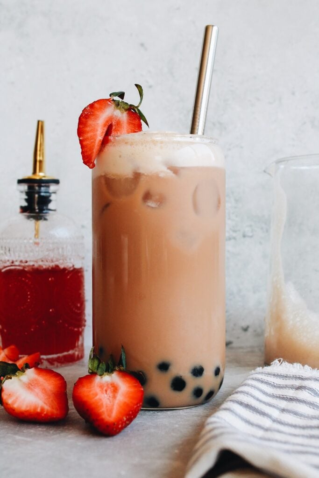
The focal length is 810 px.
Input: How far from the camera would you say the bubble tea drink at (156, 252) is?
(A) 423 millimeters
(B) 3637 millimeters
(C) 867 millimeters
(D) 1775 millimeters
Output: (A)
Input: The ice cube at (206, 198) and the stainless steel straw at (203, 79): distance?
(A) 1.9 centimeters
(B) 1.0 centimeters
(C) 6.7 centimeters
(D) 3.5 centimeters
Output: (C)
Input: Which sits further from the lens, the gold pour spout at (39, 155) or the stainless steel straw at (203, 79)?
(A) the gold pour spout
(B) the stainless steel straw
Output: (A)
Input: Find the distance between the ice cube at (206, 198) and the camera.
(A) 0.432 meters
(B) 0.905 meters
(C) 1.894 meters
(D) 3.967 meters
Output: (A)
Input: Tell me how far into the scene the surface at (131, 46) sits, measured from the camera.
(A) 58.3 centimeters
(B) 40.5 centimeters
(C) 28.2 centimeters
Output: (A)
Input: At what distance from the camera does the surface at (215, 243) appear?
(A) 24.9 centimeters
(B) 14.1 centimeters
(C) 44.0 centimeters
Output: (C)
